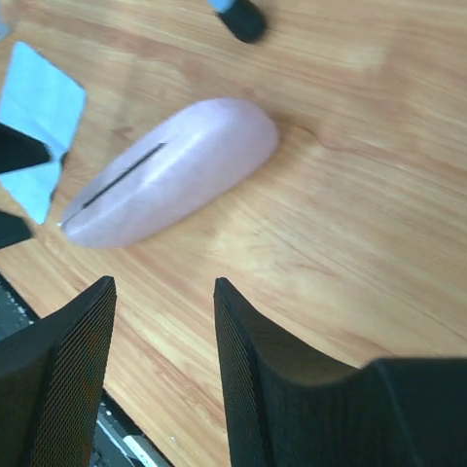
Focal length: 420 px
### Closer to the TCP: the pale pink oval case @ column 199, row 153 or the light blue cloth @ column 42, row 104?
pale pink oval case

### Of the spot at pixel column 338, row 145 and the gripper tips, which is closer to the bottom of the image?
the gripper tips

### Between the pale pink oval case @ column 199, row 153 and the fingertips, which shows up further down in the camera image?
the fingertips

